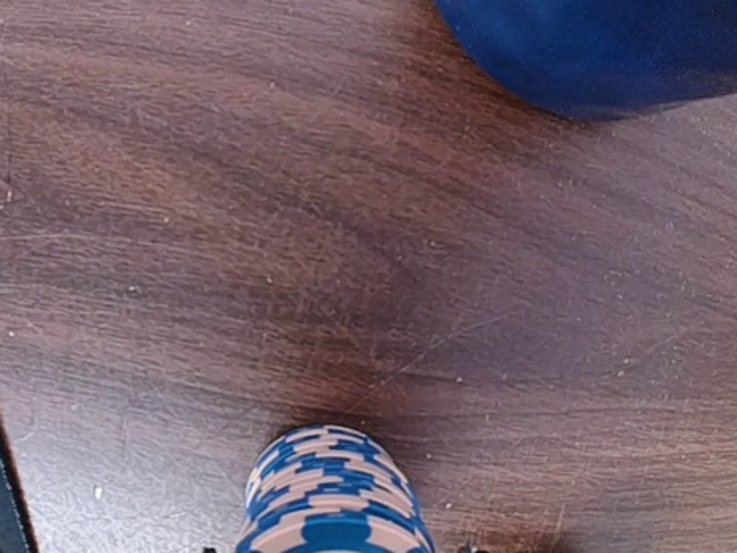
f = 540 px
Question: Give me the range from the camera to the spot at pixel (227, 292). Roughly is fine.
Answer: The depth is 0.13 meters.

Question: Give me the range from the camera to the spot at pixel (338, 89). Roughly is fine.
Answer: The depth is 0.13 meters.

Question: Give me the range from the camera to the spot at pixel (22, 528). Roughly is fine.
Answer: The depth is 0.12 meters.

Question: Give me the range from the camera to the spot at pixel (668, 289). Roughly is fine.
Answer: The depth is 0.14 meters.

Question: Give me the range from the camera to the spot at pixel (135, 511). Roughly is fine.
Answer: The depth is 0.13 meters.

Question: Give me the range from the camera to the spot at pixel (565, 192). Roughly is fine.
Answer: The depth is 0.13 meters.

